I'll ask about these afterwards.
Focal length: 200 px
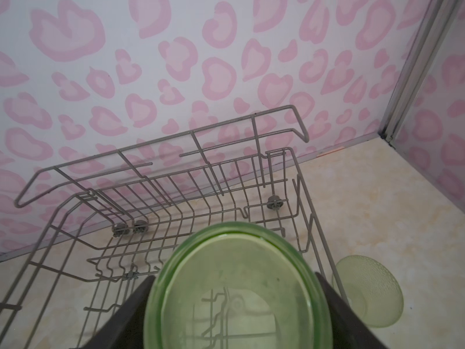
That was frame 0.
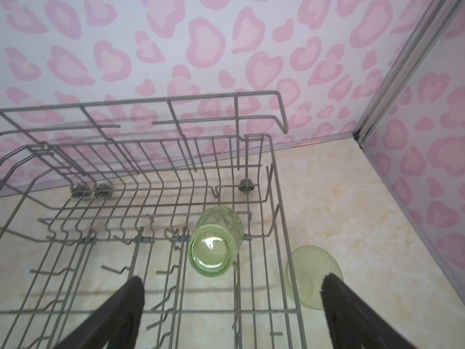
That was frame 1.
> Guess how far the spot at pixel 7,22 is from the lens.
10.7 in
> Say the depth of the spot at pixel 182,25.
12.1 in
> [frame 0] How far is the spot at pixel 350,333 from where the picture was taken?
2.4 in
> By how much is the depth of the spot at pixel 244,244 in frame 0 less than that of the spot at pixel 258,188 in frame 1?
14.3 in
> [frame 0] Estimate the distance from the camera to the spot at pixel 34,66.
11.9 in
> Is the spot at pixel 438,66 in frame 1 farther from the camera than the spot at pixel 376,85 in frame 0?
no
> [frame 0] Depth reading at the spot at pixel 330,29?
13.7 in
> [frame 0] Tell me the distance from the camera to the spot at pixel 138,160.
17.8 in
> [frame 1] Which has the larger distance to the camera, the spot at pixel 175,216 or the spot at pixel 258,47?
the spot at pixel 175,216
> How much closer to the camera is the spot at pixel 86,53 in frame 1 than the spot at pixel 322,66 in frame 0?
2.9 in
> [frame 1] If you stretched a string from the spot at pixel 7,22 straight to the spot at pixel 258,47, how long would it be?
14.5 in
